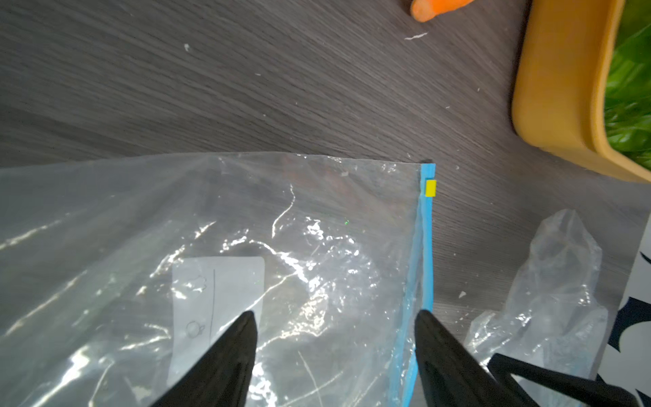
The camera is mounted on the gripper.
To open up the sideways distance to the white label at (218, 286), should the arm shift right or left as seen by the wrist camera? Right.
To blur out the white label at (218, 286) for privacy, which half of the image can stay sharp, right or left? Right.
